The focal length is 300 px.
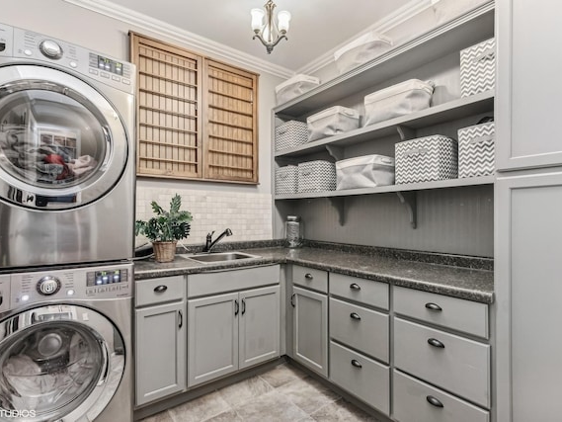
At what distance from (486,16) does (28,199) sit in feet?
7.76

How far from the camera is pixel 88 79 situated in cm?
136

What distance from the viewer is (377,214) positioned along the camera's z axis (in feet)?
8.11

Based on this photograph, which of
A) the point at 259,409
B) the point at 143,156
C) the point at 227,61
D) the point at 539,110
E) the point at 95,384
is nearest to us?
the point at 539,110

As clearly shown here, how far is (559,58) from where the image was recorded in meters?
1.13

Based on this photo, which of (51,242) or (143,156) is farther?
(143,156)

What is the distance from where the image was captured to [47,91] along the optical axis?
1265 millimetres

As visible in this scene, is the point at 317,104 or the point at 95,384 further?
the point at 317,104

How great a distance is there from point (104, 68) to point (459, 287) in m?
1.98

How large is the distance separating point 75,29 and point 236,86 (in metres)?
1.27

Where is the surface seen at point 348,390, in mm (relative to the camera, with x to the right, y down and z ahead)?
(421, 1132, 1897)

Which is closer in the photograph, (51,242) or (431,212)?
(51,242)

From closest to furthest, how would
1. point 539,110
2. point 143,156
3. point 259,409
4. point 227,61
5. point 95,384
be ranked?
point 539,110 < point 95,384 < point 259,409 < point 143,156 < point 227,61

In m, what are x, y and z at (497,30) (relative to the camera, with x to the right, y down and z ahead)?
(0.91, -0.76, 1.30)

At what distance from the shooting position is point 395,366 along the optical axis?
165 centimetres

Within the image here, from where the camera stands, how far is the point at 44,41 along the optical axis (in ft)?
4.14

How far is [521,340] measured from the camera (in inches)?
48.3

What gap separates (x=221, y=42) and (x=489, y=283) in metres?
2.65

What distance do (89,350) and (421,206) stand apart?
220 centimetres

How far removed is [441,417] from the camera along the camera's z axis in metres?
1.46

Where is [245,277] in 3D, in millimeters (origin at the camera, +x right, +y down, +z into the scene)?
(-259, 477, 2145)

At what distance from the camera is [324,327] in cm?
207

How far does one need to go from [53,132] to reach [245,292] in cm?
147
